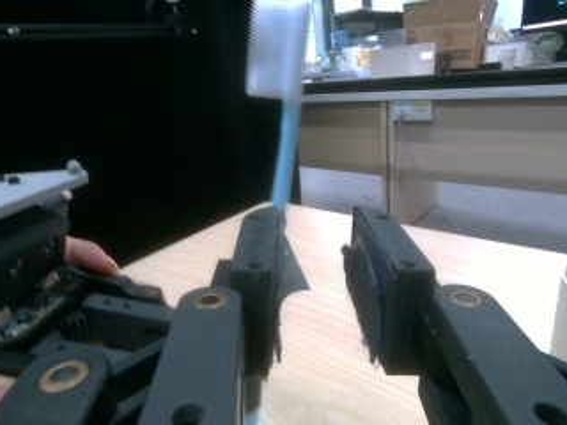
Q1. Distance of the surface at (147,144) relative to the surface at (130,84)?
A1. about 20.8cm

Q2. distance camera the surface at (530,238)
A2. about 171.2cm

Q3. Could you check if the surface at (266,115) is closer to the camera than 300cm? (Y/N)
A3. Y

